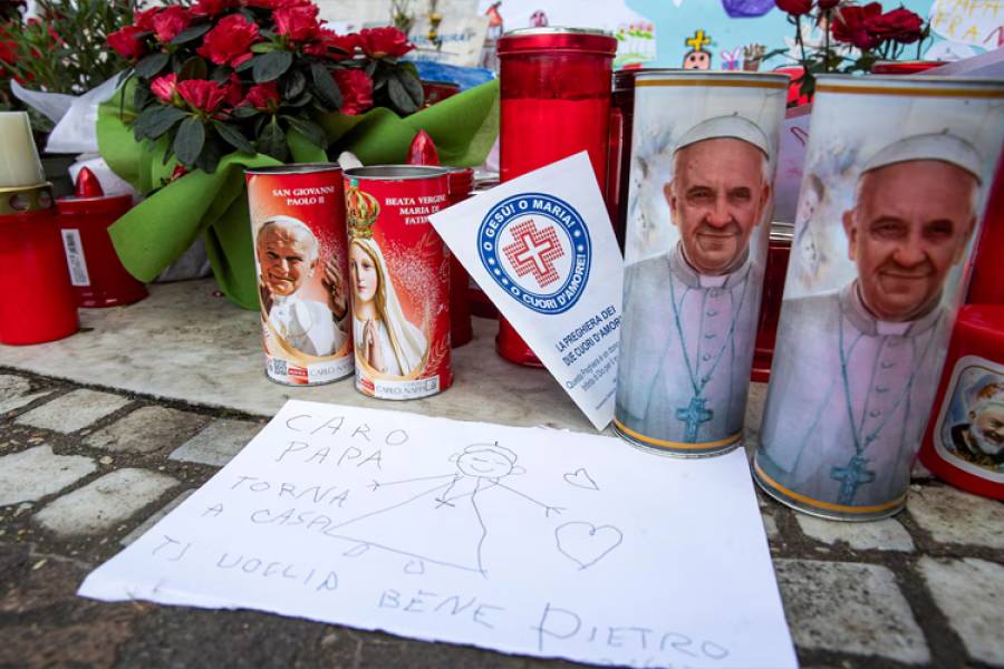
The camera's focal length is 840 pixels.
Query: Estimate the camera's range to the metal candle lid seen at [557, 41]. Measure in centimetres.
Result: Close to 58.3 centimetres.
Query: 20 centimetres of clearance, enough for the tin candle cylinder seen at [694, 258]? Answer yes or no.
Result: Yes.
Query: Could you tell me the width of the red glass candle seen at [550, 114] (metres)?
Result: Roughly 0.076 metres.
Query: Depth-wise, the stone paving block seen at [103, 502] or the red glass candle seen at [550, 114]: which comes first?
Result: Going with the stone paving block.
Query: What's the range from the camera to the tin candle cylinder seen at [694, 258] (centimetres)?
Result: Maybe 49.2 centimetres.
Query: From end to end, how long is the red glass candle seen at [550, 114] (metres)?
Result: around 0.241 metres
